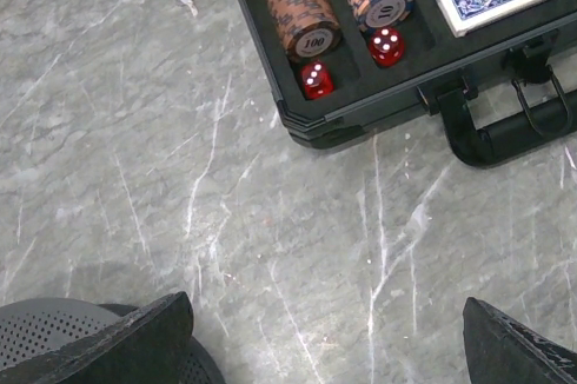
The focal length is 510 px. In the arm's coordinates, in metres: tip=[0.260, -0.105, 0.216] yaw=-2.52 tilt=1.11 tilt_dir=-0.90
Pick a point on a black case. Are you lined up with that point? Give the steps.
Black case: pixel (452, 65)
Spot straight below the gripper: (367, 339)
Gap right in the image ~ 0.058 m
Gap up in the image ~ 0.167 m
Image right, in the arm's axes = (cos(yaw), sin(yaw)) = (cos(-2.52), sin(-2.52)) = (-0.813, -0.582)
Image up, in the arm's axes = (-sin(yaw), cos(yaw)) = (0.582, -0.813)
Move = gap right * image right + gap up * image up = 0.058 * (-0.813, -0.582) + 0.167 * (0.582, -0.813) = (0.050, -0.170) m
Target = tip + move = (0.260, -0.105) + (0.050, -0.170) = (0.310, -0.275) m
Length of the move = sqrt(0.050**2 + (-0.170)**2) = 0.177 m
Lined up (within 0.02 m)? 0.177 >= 0.02, so no
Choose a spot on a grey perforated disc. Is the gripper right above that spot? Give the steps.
Grey perforated disc: pixel (33, 326)
Spot straight below the gripper: (367, 339)
Gap right in the image ~ -0.200 m
Gap up in the image ~ 0.004 m
Image right, in the arm's axes = (cos(yaw), sin(yaw)) = (cos(-2.52), sin(-2.52)) = (-0.813, -0.582)
Image up, in the arm's axes = (-sin(yaw), cos(yaw)) = (0.582, -0.813)
Move = gap right * image right + gap up * image up = -0.200 * (-0.813, -0.582) + 0.004 * (0.582, -0.813) = (0.165, 0.113) m
Target = tip + move = (0.260, -0.105) + (0.165, 0.113) = (0.425, 0.008) m
Length of the move = sqrt(0.165**2 + 0.113**2) = 0.200 m
Lined up (within 0.02 m)? 0.200 >= 0.02, so no
